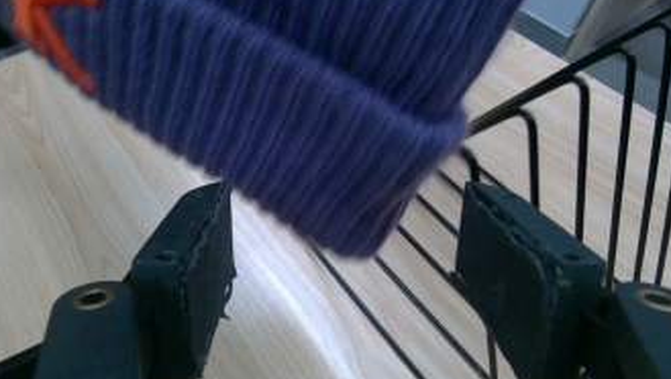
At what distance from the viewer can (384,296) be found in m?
0.304

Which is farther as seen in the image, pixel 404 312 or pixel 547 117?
pixel 547 117

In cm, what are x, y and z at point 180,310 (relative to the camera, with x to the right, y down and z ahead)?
(-2.3, 1.8, 6.5)

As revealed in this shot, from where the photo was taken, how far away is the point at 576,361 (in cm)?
6.7

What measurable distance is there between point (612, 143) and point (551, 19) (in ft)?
3.866

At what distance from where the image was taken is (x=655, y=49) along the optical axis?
145.6 centimetres

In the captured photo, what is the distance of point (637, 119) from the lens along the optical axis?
42.1 centimetres

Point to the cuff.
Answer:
[286,72]

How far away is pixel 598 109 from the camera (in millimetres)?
428

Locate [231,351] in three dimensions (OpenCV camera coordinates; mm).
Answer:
(-66, 102, 277)

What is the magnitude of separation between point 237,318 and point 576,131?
334 mm

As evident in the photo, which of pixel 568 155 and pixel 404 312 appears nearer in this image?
pixel 404 312

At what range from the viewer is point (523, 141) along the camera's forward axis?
1.303 ft

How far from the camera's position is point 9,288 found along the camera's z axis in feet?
0.959

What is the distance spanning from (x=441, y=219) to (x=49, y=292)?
0.932 feet

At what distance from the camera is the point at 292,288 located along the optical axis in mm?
304

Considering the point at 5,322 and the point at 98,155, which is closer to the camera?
the point at 5,322

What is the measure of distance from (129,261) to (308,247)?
0.129m
